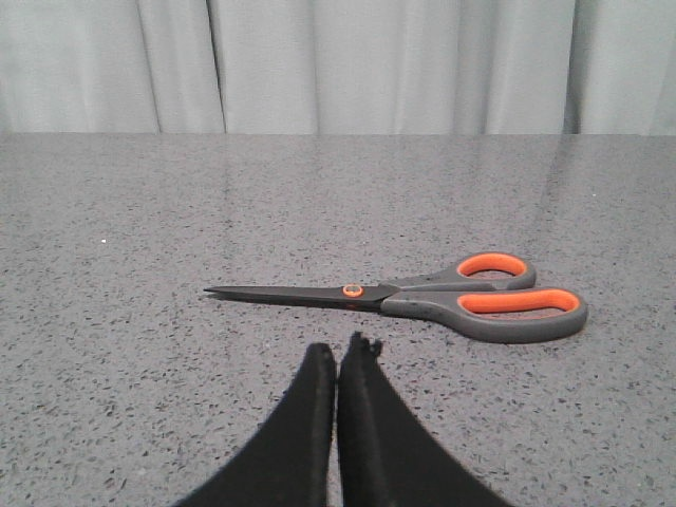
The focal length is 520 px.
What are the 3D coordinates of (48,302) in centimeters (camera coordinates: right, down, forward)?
(-15.7, 3.8, 28.5)

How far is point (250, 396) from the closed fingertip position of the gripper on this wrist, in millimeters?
119

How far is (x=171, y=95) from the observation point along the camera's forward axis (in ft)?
1.875

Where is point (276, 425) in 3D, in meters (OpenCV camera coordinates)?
(-0.010, 0.029, 0.080)

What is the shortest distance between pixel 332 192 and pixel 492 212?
0.131m

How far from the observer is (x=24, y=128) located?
58.1cm

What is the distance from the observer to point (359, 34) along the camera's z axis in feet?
1.895

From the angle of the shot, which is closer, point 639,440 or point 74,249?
point 639,440

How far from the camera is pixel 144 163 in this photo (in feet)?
1.627

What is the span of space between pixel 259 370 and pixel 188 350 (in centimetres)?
3.8

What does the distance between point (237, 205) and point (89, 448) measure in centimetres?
23.7

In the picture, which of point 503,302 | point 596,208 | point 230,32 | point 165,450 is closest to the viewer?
point 165,450

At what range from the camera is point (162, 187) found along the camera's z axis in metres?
0.443

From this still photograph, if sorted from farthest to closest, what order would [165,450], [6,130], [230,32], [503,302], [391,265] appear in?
[6,130]
[230,32]
[391,265]
[503,302]
[165,450]

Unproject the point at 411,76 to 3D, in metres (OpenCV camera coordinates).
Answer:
(0.080, -0.171, 0.575)

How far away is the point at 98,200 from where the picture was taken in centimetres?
41.5

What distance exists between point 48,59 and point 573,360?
56.2 cm

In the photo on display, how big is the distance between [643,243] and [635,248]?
0.012m

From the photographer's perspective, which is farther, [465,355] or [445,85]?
[445,85]

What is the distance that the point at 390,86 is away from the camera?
58.9 centimetres

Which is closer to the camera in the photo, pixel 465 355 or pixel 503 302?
pixel 465 355

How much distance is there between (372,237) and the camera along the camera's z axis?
0.364 m

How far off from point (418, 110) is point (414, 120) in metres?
0.013

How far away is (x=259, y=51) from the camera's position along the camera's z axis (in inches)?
21.87

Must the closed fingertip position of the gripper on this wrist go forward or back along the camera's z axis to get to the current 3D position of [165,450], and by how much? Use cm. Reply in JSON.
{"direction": "forward", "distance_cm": 8.1}

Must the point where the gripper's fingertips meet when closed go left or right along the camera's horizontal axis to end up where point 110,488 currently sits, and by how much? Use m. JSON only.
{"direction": "left", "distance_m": 0.079}

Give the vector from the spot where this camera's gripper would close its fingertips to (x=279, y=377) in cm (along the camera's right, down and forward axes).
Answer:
(-2.6, 3.2, 11.7)
